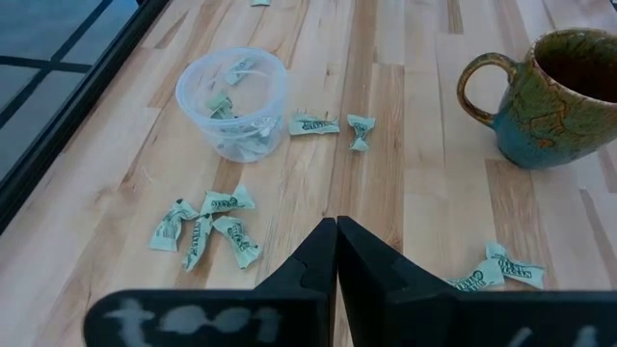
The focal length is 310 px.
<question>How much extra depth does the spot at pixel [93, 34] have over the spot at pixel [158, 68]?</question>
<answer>148.9 centimetres</answer>
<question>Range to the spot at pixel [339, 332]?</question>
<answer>25.6 centimetres</answer>
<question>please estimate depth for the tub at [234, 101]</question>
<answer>36.6 centimetres</answer>
